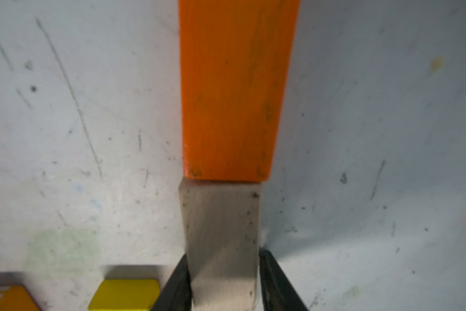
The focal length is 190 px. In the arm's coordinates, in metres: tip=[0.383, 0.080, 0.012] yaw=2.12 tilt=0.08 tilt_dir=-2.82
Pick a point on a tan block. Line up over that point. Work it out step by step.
Tan block: pixel (221, 220)
Spot straight below the gripper: (223, 259)
Offset right in the picture ~ -0.001 m
Offset up in the picture ~ 0.039 m
Picture right, in the arm's axes = (cos(yaw), sin(yaw)) = (cos(2.12), sin(2.12)) = (-0.522, 0.853)
Picture up, in the arm's axes = (-sin(yaw), cos(yaw)) = (-0.853, -0.522)
Move = offset right * picture right + offset up * picture up = -0.001 * (-0.522, 0.853) + 0.039 * (-0.853, -0.522) = (-0.033, -0.021) m
Goal = tip + move = (0.383, 0.080) + (-0.033, -0.021) = (0.350, 0.059) m
Distance to move = sqrt((-0.033)**2 + (-0.021)**2) = 0.039 m
Lined up before moving (within 0.02 m)? 0.039 >= 0.02, so no
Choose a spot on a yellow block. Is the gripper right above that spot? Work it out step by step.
Yellow block: pixel (124, 296)
Spot straight below the gripper: (223, 259)
Offset right in the picture ~ -0.049 m
Offset up in the picture ~ -0.013 m
Picture right, in the arm's axes = (cos(yaw), sin(yaw)) = (cos(2.12), sin(2.12)) = (-0.522, 0.853)
Picture up, in the arm's axes = (-sin(yaw), cos(yaw)) = (-0.853, -0.522)
Move = offset right * picture right + offset up * picture up = -0.049 * (-0.522, 0.853) + (-0.013) * (-0.853, -0.522) = (0.037, -0.035) m
Goal = tip + move = (0.383, 0.080) + (0.037, -0.035) = (0.420, 0.045) m
Distance to move = sqrt(0.037**2 + (-0.035)**2) = 0.051 m
Lined up (within 0.02 m)? 0.051 >= 0.02, so no
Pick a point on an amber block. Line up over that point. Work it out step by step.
Amber block: pixel (12, 301)
Spot straight below the gripper: (223, 259)
Offset right in the picture ~ -0.108 m
Offset up in the picture ~ -0.018 m
Picture right, in the arm's axes = (cos(yaw), sin(yaw)) = (cos(2.12), sin(2.12)) = (-0.522, 0.853)
Picture up, in the arm's axes = (-sin(yaw), cos(yaw)) = (-0.853, -0.522)
Move = offset right * picture right + offset up * picture up = -0.108 * (-0.522, 0.853) + (-0.018) * (-0.853, -0.522) = (0.072, -0.083) m
Goal = tip + move = (0.383, 0.080) + (0.072, -0.083) = (0.455, -0.003) m
Distance to move = sqrt(0.072**2 + (-0.083)**2) = 0.110 m
Lined up before moving (within 0.02 m)? 0.110 >= 0.02, so no
